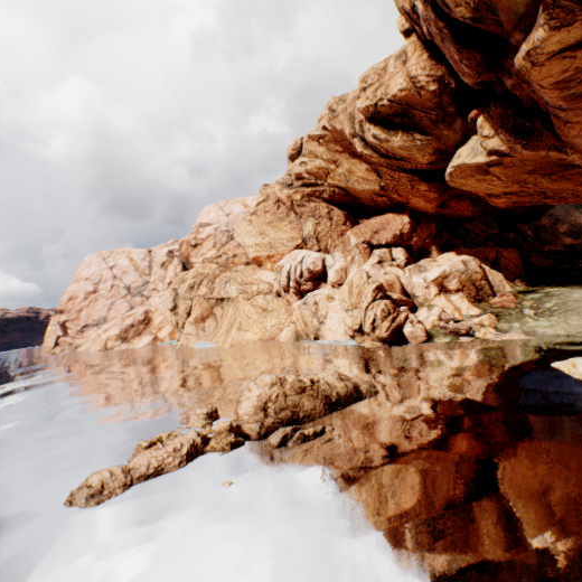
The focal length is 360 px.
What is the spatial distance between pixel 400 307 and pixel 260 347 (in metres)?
19.8

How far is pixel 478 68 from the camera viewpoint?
27167 millimetres

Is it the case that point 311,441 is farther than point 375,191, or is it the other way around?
point 375,191

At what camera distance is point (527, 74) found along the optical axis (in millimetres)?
19584

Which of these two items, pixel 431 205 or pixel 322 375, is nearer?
pixel 322 375

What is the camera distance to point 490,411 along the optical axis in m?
17.7

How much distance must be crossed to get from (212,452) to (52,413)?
19.7 meters

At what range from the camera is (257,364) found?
3786cm

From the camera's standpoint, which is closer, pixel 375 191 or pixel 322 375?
pixel 322 375

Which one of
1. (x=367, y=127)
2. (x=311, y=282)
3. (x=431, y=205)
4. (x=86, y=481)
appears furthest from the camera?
(x=311, y=282)

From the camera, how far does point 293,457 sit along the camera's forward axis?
1575cm

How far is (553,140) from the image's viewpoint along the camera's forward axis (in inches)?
1098

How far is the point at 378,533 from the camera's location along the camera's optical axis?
10.4 meters

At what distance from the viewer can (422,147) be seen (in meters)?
37.7

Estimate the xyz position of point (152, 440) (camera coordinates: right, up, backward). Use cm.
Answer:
(-677, -728, -1769)

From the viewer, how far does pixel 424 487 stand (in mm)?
12337

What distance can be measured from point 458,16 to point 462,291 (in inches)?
1101

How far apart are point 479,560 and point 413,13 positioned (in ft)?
122

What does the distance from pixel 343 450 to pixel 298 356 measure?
23470mm

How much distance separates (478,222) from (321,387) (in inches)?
1930

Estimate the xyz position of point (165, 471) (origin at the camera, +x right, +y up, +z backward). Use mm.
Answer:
(-5509, -7866, -15856)

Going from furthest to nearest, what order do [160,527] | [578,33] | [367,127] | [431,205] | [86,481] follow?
[431,205] → [367,127] → [578,33] → [86,481] → [160,527]

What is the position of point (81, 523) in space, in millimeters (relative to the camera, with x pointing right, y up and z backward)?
(-7470, -8235, -12924)
